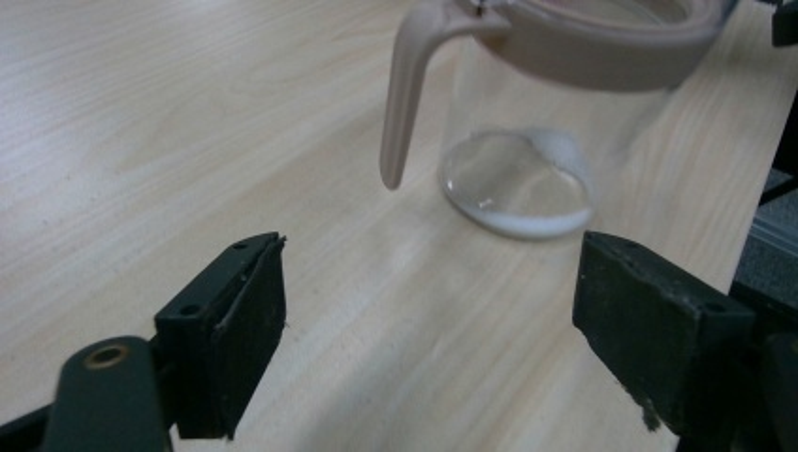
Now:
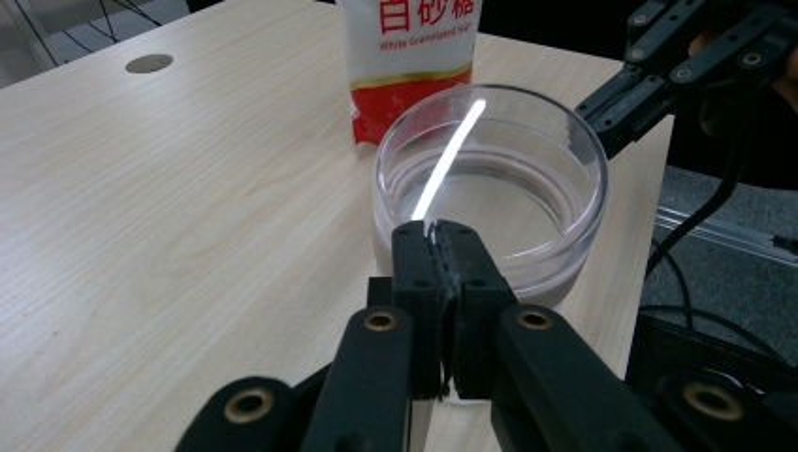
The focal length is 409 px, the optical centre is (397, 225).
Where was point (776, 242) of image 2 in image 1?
out of view
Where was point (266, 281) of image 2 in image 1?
[352, 115]
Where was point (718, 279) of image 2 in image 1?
[763, 279]
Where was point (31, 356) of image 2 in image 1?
[110, 136]
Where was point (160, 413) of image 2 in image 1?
[238, 206]
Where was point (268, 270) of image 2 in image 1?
[354, 106]
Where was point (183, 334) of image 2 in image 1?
[264, 145]
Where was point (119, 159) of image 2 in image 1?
out of view
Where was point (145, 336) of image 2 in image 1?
[225, 140]
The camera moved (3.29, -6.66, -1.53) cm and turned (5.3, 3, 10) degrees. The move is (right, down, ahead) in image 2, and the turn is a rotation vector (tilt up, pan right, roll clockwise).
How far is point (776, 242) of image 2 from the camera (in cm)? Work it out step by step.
In image 1: out of view, so can't triangulate
Depth by eye ≈ 105.5 cm
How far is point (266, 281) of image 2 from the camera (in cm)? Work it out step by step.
In image 1: (352, 115)
Lens distortion: small
Without the rotation = (352, 115) rotated by (-5.3, -3, -10) degrees = (316, 165)
Shift in y = 165 - 281 = -116 px
Pixels from centre = 165 - 225 = -60 px
Depth = (focal length × move down - pixels from centre × move ahead) / shift = (409 × (-6.66) - (-60) × (-1.53)) / (-116) = (-2723.94 - 91.8) / (-116) = -2815.74 / (-116) = 24.3 cm
